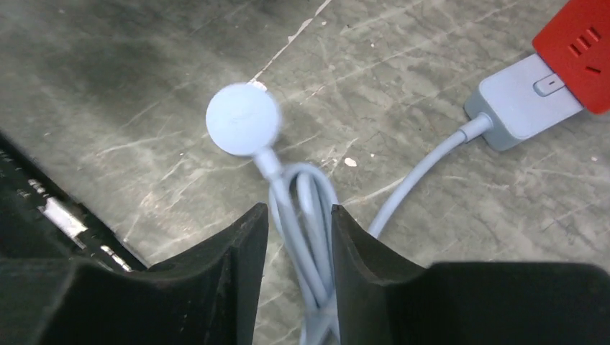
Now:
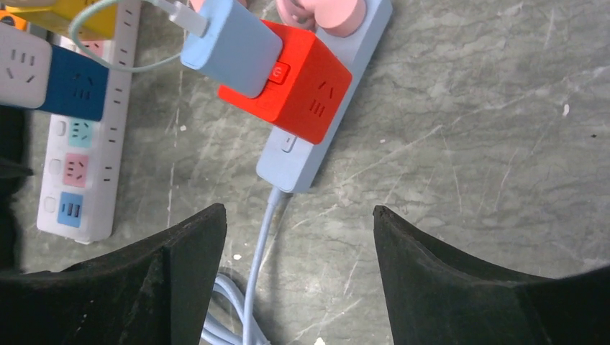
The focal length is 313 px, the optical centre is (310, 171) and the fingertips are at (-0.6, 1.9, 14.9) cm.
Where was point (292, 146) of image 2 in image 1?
[552, 93]
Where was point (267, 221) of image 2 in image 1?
[446, 152]
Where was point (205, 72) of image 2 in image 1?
out of view
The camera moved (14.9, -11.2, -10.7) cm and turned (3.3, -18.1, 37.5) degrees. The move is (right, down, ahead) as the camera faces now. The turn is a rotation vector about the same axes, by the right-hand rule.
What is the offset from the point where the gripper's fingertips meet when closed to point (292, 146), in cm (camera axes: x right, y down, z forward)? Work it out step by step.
In image 1: (552, 93)
Lens distortion: small
Without the rotation = (552, 93) rotated by (-3.3, 18.1, -37.5) degrees = (606, -115)
Parallax in x = 606 - 292 = 314 px
Pixels from centre = 606 - 310 = 296 px
Depth = (focal length · move right - pixels from centre · move ahead) / parallax = (313 · 14.9 - 296 · (-10.7)) / 314 = (4663.7 - (-3167.2)) / 314 = 7830.9 / 314 = 24.9 cm
Right of the camera = (x - centre x) · depth / focal length = (292 - 310) · 24.9 / 313 = -1.4 cm
Down from the camera = (y - centre y) · depth / focal length = (146 - 171) · 24.9 / 313 = -2.0 cm
Offset = (right, down, depth) - fingertips = (-1.4, -2.0, 24.9) - (-0.6, 1.9, 14.9) = (-0.8, -3.9, 10.0) cm
Would the fingertips close on that exact spot? no
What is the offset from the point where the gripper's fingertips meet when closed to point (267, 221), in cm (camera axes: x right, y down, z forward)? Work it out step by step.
In image 1: (446, 152)
Lens distortion: small
Without the rotation = (446, 152) rotated by (-3.3, 18.1, -37.5) degrees = (531, 38)
Parallax in x = 531 - 267 = 264 px
Pixels from centre = 531 - 310 = 221 px
Depth = (focal length · move right - pixels from centre · move ahead) / parallax = (313 · 14.9 - 221 · (-10.7)) / 264 = (4663.7 - (-2364.7)) / 264 = 7028.4 / 264 = 26.6 cm
Right of the camera = (x - centre x) · depth / focal length = (267 - 310) · 26.6 / 313 = -3.7 cm
Down from the camera = (y - centre y) · depth / focal length = (221 - 171) · 26.6 / 313 = 4.2 cm
Offset = (right, down, depth) - fingertips = (-3.7, 4.2, 26.6) - (-0.6, 1.9, 14.9) = (-3.1, 2.3, 11.7) cm
Would the fingertips close on that exact spot? no
